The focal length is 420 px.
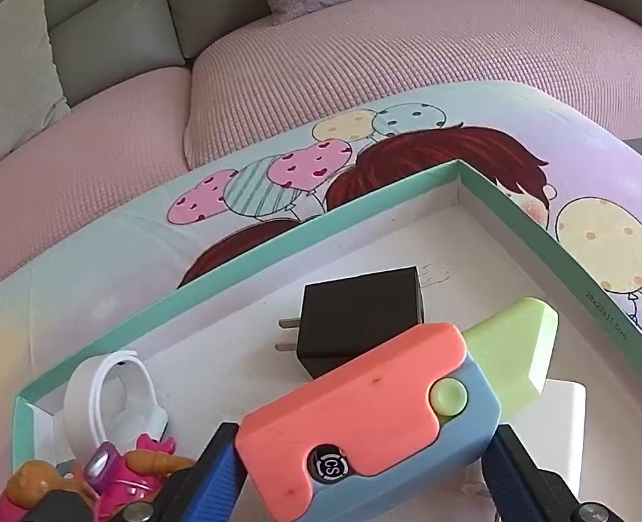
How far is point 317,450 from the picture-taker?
9.9 cm

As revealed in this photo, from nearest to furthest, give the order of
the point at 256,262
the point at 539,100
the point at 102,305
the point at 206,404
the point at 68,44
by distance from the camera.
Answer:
the point at 206,404, the point at 256,262, the point at 102,305, the point at 539,100, the point at 68,44

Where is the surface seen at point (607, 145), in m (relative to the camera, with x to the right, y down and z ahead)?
(0.205, -0.093, 0.246)

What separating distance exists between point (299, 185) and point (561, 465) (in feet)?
0.754

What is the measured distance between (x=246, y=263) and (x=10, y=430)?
0.686ft

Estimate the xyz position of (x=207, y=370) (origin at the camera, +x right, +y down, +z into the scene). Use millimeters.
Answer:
(-58, 53, 200)

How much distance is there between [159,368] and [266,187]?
145mm

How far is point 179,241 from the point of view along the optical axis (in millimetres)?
280

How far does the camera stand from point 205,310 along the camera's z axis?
21.2cm

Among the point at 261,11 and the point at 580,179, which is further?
the point at 261,11

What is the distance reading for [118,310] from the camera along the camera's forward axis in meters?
0.252

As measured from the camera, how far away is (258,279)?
0.215m

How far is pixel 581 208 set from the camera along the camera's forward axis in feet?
0.674

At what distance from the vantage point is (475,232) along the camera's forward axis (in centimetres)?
21.6

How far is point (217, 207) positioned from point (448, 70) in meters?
0.301

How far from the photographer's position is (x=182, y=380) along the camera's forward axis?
0.199m

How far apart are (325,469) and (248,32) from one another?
30.20 inches

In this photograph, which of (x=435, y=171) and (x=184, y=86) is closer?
(x=435, y=171)

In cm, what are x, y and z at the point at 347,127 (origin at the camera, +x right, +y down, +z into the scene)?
(2.0, -10.9, 32.8)

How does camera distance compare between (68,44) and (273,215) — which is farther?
(68,44)

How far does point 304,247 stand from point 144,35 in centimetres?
80.9

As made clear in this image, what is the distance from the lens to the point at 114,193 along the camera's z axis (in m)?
0.407

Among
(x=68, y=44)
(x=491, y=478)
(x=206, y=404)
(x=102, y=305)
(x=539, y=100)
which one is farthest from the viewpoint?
(x=68, y=44)
